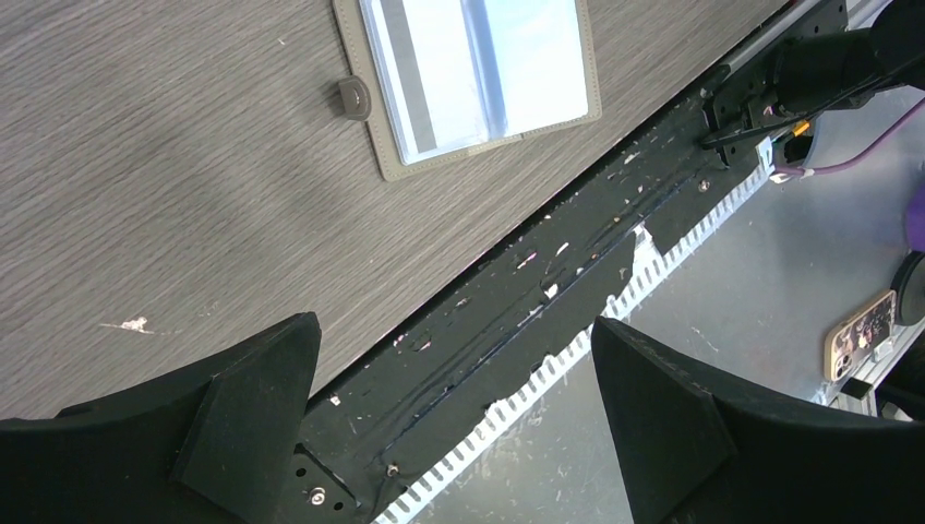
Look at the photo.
Along where the gripper points, the separation between its tips and the grey-olive bifold card holder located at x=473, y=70 is 19 centimetres.
For the fingers to line up with the grey-olive bifold card holder, the hand should shift 1 centimetre to the right.
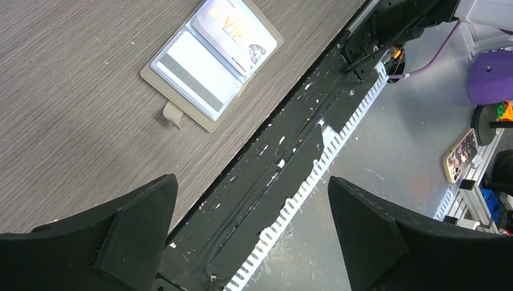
Along where the gripper points, the separation between its tips and the card holder located at x=191, y=72 is 17 centimetres.
For the fingers to line up with the pale credit card, the hand should shift 3 centimetres to the left.
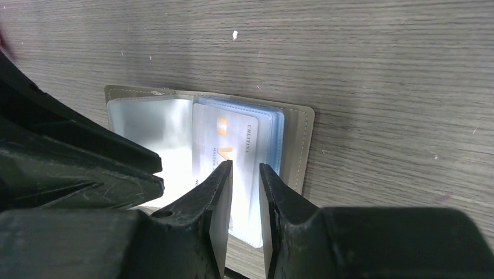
Along where the gripper points, the separation between its tips and the grey-olive bifold card holder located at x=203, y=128 is 3 centimetres.
For the fingers to line up with the grey-olive bifold card holder, the hand should shift 3 centimetres to the left.
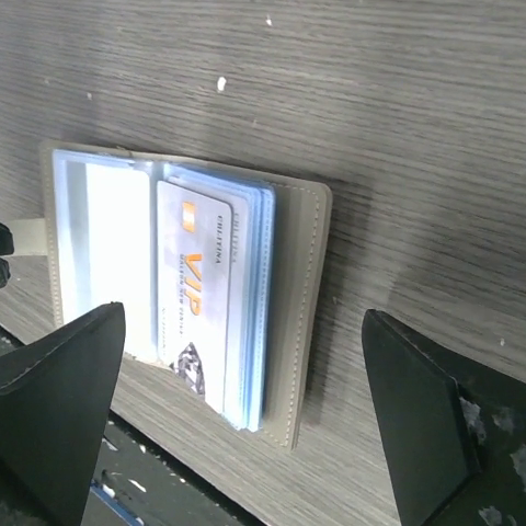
Along where the gripper points, the separation between its tips and the card holder located at x=301, y=196 is 4 centimetres.
For the fingers to line up with the card holder located at x=301, y=196, the hand should shift 2 centimetres to the right.
